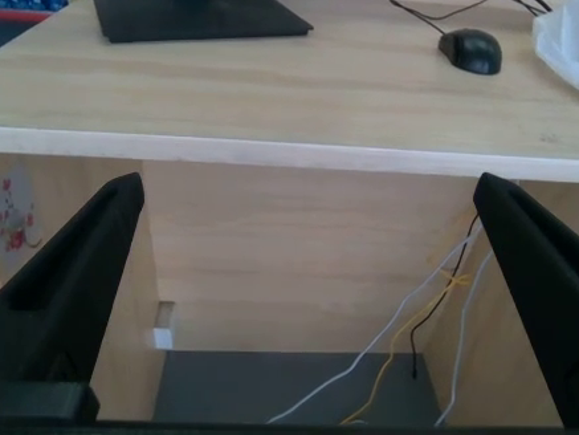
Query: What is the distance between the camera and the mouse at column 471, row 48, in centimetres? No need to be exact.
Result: 42 centimetres.
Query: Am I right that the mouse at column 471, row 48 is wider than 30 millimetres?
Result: Yes.
